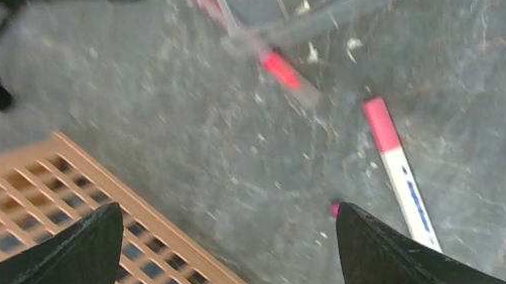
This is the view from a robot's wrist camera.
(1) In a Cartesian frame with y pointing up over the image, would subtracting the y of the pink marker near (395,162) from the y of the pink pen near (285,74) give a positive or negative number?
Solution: Positive
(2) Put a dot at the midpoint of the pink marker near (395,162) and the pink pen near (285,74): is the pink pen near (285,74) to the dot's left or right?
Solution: Left
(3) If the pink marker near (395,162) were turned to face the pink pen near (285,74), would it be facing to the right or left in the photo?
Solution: Left
